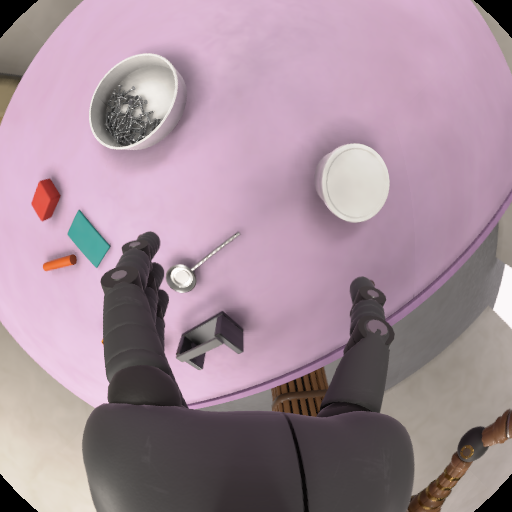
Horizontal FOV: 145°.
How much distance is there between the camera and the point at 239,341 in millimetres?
314

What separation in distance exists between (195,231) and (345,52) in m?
0.345

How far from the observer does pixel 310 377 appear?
769 millimetres

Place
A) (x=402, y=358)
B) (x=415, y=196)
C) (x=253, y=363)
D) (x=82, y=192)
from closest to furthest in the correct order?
(x=82, y=192)
(x=415, y=196)
(x=253, y=363)
(x=402, y=358)

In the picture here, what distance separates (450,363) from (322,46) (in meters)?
4.085

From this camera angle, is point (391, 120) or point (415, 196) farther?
point (415, 196)

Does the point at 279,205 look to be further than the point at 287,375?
No

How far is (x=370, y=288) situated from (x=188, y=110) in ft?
0.892

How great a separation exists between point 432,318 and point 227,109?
2.699 metres

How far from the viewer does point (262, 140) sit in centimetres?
22.3

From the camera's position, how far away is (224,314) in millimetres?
328

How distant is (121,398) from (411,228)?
401 millimetres

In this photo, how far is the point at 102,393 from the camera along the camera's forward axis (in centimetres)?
54.3

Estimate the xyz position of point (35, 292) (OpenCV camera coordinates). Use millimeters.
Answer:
(-609, 101, 312)

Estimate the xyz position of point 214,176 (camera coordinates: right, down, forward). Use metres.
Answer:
(-0.053, -0.101, 0.240)

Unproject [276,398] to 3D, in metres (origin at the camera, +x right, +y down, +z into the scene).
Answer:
(0.086, 0.599, 0.703)

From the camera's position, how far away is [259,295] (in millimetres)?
322

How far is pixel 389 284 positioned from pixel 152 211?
1.397 ft

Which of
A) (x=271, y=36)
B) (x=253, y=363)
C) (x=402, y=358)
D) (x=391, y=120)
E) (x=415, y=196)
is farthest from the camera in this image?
(x=402, y=358)

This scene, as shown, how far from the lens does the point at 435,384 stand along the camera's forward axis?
1.836 m

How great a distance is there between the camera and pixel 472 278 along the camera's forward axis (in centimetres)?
145.9

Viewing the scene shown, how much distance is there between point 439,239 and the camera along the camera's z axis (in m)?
0.292
